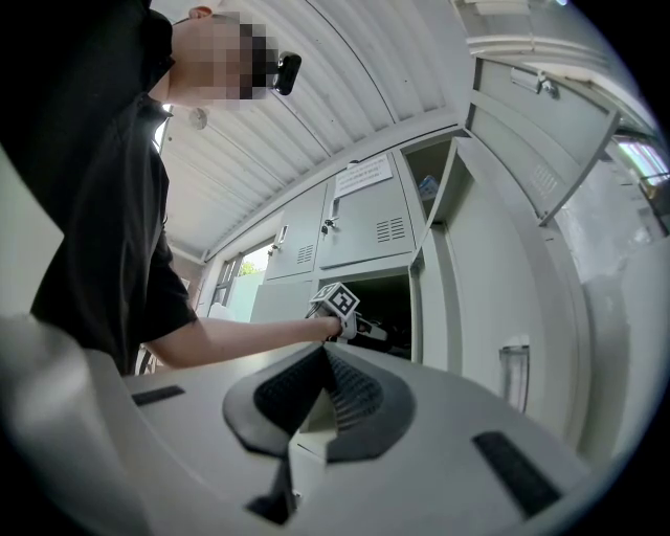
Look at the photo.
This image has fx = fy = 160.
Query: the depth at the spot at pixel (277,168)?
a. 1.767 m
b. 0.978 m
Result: a
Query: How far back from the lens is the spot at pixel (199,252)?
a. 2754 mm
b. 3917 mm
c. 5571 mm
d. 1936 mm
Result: b
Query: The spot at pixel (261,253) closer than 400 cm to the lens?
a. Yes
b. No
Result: a
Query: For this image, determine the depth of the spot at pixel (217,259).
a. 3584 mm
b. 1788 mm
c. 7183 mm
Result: a
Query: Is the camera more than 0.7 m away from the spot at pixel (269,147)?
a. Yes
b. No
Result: a
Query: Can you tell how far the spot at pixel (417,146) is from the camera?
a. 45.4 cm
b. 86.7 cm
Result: a
